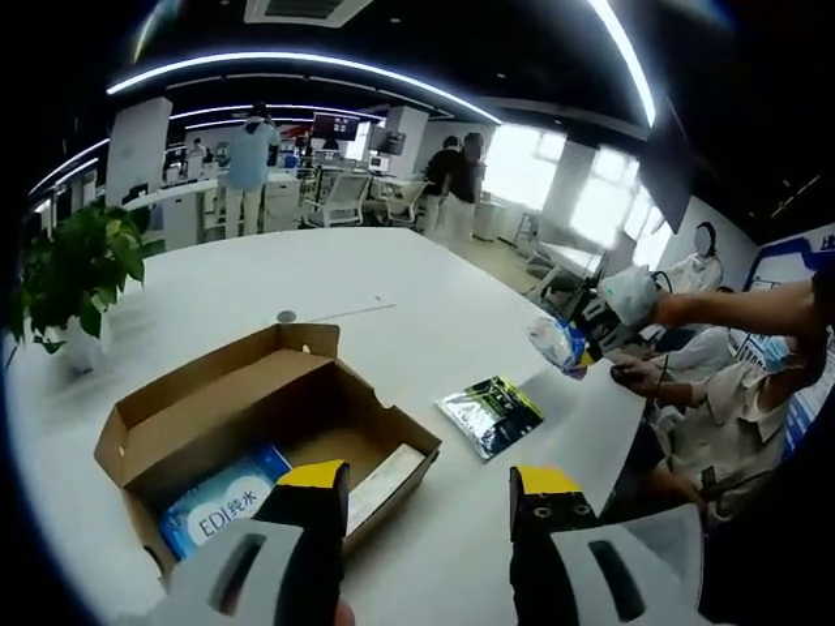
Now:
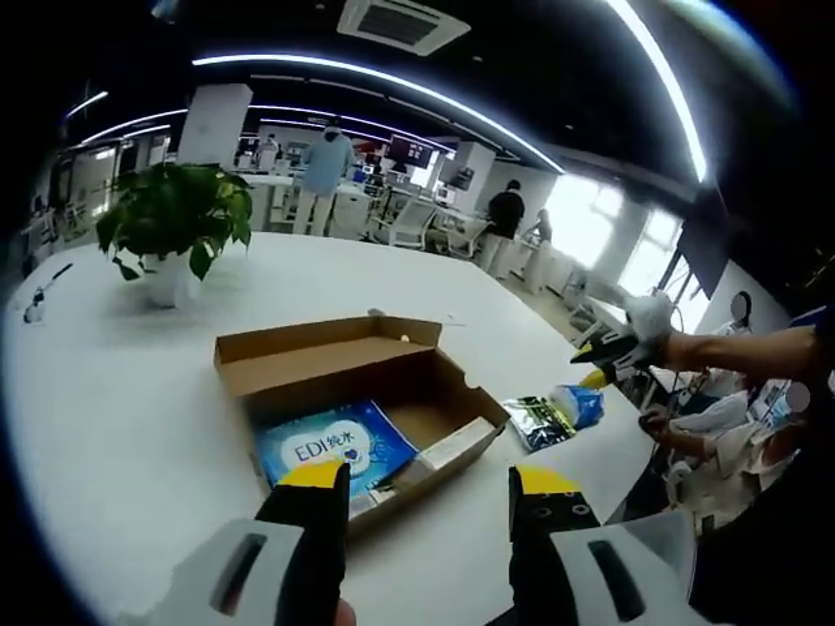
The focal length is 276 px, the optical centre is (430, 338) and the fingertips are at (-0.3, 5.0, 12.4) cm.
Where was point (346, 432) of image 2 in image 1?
[247, 492]
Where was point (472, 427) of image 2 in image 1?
[395, 460]
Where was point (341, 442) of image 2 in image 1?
[243, 507]
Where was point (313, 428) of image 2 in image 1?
[214, 494]
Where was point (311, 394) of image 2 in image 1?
[205, 453]
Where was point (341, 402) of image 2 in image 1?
[239, 453]
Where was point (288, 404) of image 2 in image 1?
[183, 473]
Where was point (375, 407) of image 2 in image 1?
[275, 453]
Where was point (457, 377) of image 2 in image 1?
[366, 395]
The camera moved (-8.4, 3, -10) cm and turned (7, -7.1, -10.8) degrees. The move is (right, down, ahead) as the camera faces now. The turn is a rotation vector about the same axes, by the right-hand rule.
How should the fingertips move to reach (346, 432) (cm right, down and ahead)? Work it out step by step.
In image 1: (247, 492)
Lens distortion: too large to triangulate
Depth by eye ~ 30.4 cm
Right of the camera ~ -10.0 cm
Down from the camera ~ 11.2 cm
Offset = (right, down, depth) - fingertips = (-10.0, 11.2, 30.4) - (-0.3, 5.0, 12.4) = (-9.7, 6.2, 18.0) cm
Would closing now pinch that exact spot? no
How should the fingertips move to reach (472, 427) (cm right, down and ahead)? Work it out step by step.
In image 1: (395, 460)
Lens distortion: too large to triangulate
Depth by eye ~ 33.1 cm
Right of the camera ~ 5.4 cm
Down from the camera ~ 11.1 cm
Offset = (right, down, depth) - fingertips = (5.4, 11.1, 33.1) - (-0.3, 5.0, 12.4) = (5.7, 6.1, 20.7) cm
Would closing now pinch that exact spot? no
